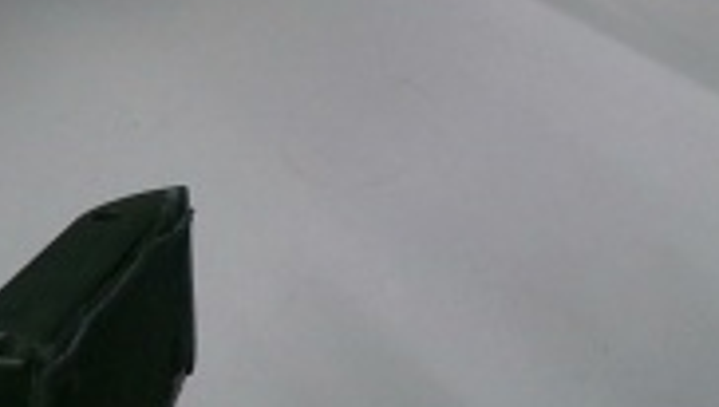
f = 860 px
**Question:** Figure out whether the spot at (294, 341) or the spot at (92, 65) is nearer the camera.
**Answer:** the spot at (294, 341)

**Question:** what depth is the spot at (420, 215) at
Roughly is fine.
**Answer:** ~0.19 m

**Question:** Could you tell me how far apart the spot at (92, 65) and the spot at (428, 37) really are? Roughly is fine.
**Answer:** ~0.10 m

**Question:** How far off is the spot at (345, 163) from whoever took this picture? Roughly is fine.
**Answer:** ~0.20 m

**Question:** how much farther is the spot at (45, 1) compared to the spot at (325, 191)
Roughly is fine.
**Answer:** ~0.08 m

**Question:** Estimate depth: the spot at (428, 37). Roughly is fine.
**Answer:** ~0.23 m

